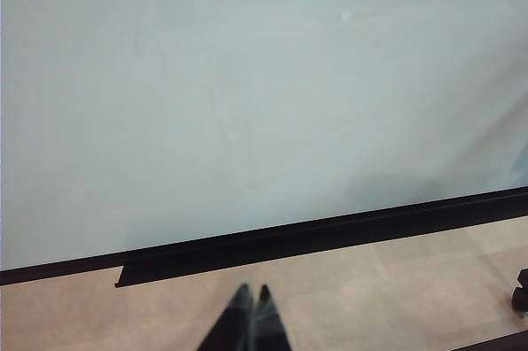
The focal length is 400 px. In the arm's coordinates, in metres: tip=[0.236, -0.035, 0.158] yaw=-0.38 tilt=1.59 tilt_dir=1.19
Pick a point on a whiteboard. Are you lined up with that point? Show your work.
Whiteboard: at (266, 86)
Where the gripper would land if it went straight down: below the picture
Offset right in the picture ≈ -0.013 m
Offset up in the picture ≈ 0.220 m
Picture right, in the arm's axes = (cos(yaw), sin(yaw)) = (cos(-0.38), sin(-0.38)) = (0.929, -0.371)
Picture up, in the arm's axes = (-sin(yaw), cos(yaw)) = (0.371, 0.929)
Move = offset right * picture right + offset up * picture up = -0.013 * (0.929, -0.371) + 0.220 * (0.371, 0.929) = (0.070, 0.209) m
New position = tip + move = (0.236, -0.035) + (0.070, 0.209) = (0.306, 0.174) m
Distance to move = sqrt(0.070^2 + 0.209^2) = 0.220 m
Lined up (within 0.02 m)? 0.220 >= 0.02, so no
